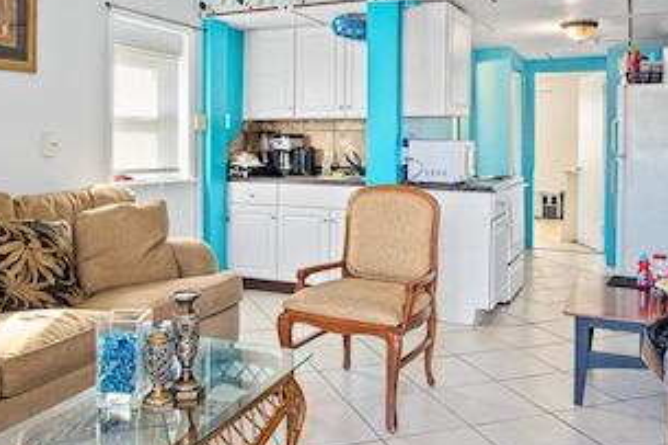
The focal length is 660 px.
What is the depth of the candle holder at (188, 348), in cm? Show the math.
Edges: (188, 290), (188, 406)
Physical span ≈ 35.0 cm
Apparent span = 406 - 290 = 116 px
Depth = focal length × physical span / apparent span = 660 × 35.0 / 116 = 199.1 cm
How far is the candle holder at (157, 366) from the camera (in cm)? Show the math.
Edges: (160, 326), (159, 407)
Physical span ≈ 23.6 cm
Apparent span = √((160 - 159)² + (407 - 326)²) = 81 px
Depth = focal length × physical span / apparent span = 660 × 23.6 / 81 = 192.3 cm
